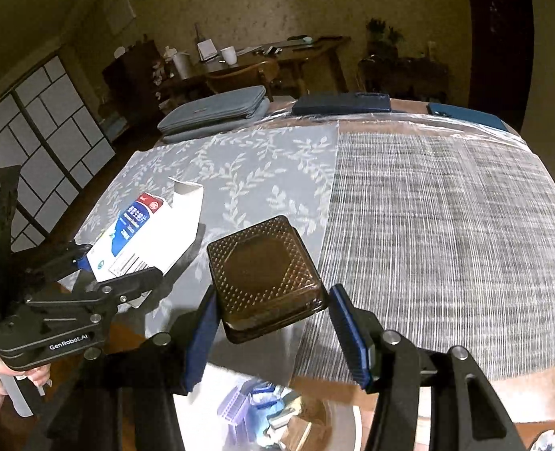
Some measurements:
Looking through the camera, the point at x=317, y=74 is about 162 centimeters away.
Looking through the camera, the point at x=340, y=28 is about 126 centimeters away.
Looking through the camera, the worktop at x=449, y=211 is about 19 centimeters away.
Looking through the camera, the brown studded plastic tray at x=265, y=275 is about 11 centimeters away.
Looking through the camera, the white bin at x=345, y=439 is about 10 centimeters away.
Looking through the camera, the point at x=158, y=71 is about 213 centimeters away.
